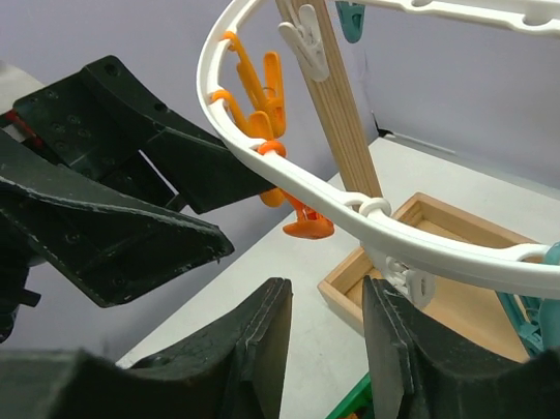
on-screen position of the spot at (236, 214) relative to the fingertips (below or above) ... above
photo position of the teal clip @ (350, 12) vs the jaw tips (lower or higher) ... higher
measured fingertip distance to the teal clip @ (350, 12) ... 27cm
